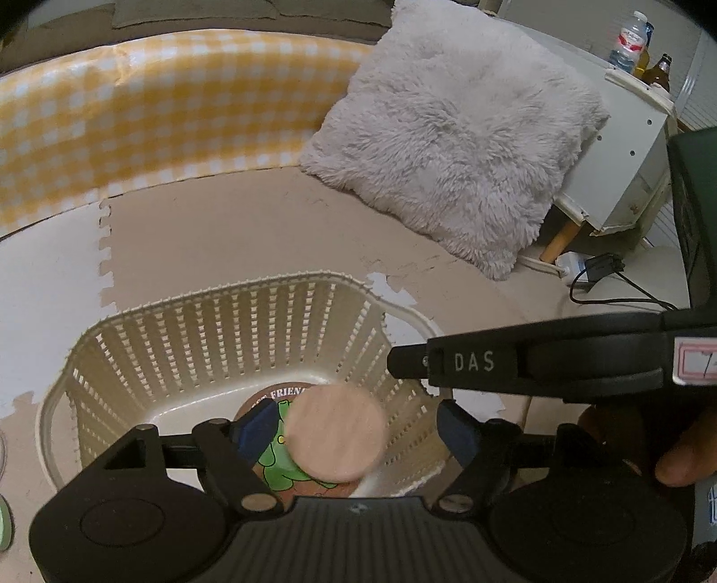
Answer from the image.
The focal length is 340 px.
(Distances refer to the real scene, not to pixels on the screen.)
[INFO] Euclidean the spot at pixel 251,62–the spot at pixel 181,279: 29.1 cm
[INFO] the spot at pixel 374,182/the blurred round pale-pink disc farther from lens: The spot at pixel 374,182
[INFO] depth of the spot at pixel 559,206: 44.8 cm
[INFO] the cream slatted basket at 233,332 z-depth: 20.2 cm
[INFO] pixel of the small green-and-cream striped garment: Can't see any small green-and-cream striped garment
